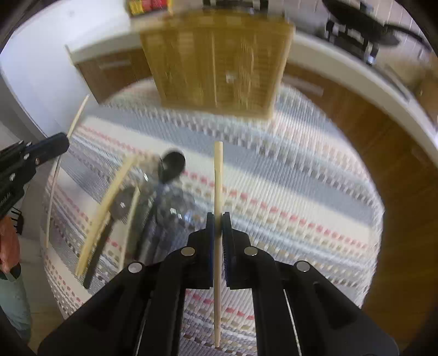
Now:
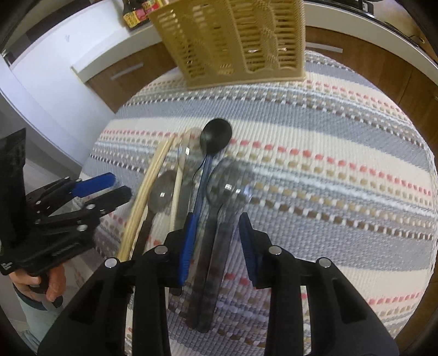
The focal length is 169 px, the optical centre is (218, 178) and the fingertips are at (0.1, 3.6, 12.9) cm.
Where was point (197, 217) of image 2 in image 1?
[146, 230]
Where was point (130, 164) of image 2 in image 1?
[99, 170]
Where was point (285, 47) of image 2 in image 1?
[258, 87]
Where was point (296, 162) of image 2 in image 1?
[232, 202]
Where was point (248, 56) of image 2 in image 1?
[221, 90]
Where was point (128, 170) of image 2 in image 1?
[97, 174]
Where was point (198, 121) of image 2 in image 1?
[161, 144]
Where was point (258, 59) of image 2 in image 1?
[229, 94]
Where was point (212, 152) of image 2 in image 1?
[165, 180]
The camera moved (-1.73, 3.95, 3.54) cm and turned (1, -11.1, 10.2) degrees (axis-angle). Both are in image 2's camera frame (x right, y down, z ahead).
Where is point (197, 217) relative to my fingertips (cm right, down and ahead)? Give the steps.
Match in image 1: (146, 230)
Lens distortion: too large to triangulate
Depth by eye ≈ 15.3 cm
Right of the camera = (x - centre x) · depth / focal length = (197 - 218) · 15.3 / 169 = -1.9 cm
Down from the camera = (y - centre y) · depth / focal length = (217 - 178) · 15.3 / 169 = 3.5 cm
Offset = (right, down, depth) - fingertips = (-1.9, 3.5, 15.3) - (0.1, 3.6, 12.9) = (-2.0, -0.1, 2.4) cm
If I closed now, would that point be between the fingertips? no
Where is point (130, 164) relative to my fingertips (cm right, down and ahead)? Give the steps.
Match in image 1: (99, 170)
Lens distortion: too large to triangulate
Depth by eye ≈ 21.1 cm
Right of the camera ≈ -12.2 cm
Down from the camera ≈ -1.9 cm
Offset = (right, down, depth) - fingertips = (-12.2, -1.9, 21.1) - (0.1, 3.6, 12.9) = (-12.3, -5.5, 8.2) cm
If I closed now, would that point be between the fingertips? no
